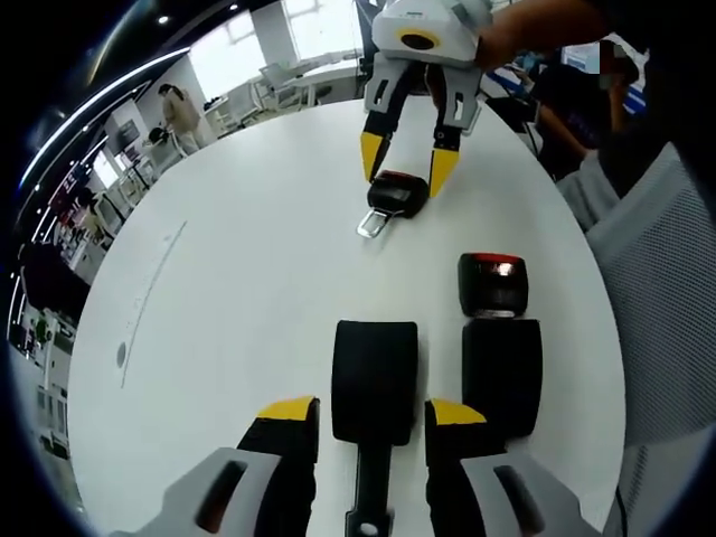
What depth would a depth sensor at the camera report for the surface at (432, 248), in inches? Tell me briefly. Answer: 8.0 inches from the camera.
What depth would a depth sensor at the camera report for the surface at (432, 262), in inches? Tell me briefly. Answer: 7.7 inches from the camera.
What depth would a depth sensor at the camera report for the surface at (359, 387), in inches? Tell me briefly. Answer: 5.0 inches from the camera.
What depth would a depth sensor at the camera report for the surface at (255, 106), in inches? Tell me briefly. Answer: 86.8 inches from the camera.
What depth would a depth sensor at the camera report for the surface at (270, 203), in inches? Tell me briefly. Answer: 10.8 inches from the camera.
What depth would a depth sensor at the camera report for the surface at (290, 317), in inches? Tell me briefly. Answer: 7.4 inches from the camera.
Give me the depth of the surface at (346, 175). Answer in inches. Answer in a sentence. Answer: Its depth is about 10.9 inches.
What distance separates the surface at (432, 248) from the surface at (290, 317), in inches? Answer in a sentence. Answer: The distance is about 5.3 inches.
